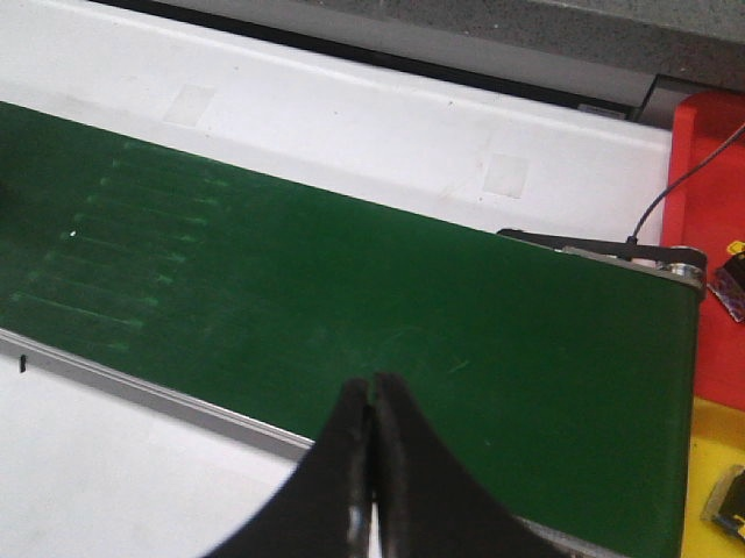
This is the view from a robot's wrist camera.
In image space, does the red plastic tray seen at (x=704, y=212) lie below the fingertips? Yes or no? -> No.
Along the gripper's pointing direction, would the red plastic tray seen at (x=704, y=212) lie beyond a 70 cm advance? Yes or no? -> No.
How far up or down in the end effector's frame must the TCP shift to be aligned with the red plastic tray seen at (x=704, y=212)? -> Down by 4.0 cm.
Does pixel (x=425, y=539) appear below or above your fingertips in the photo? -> Below.
